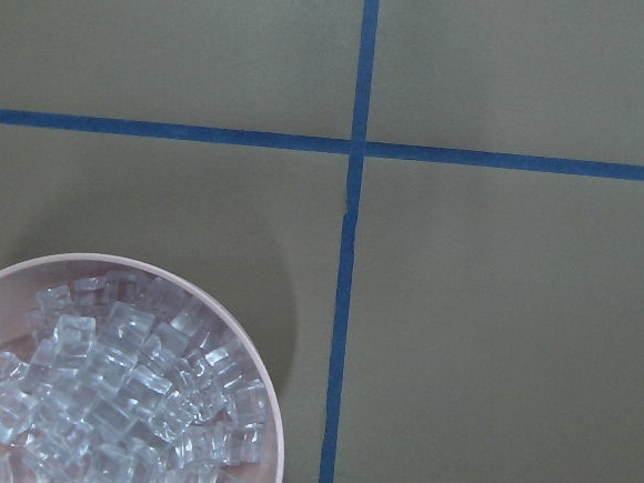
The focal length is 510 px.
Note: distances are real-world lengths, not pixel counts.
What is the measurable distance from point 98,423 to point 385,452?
190mm

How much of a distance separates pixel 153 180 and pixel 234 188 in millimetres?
56

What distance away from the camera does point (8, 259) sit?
352 millimetres

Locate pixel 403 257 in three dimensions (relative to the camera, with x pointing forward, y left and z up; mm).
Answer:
(353, -56, -11)

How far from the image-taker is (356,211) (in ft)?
1.16

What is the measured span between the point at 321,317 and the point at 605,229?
20.4 cm

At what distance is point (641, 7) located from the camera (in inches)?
13.67

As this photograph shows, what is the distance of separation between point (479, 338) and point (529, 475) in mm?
104

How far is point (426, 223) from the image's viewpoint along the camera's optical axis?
1.156ft

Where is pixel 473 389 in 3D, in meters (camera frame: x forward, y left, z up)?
(0.357, -0.105, -0.103)

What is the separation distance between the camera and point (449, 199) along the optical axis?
35.2 centimetres

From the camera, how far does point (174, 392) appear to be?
30.2 cm

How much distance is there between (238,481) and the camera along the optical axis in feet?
1.01

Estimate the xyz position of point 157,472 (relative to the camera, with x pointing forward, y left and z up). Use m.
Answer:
(0.305, 0.098, -0.138)

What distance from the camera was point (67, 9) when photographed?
1.136 ft

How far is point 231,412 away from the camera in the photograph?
306mm

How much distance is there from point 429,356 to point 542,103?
0.19 meters

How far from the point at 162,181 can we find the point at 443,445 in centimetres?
26.7
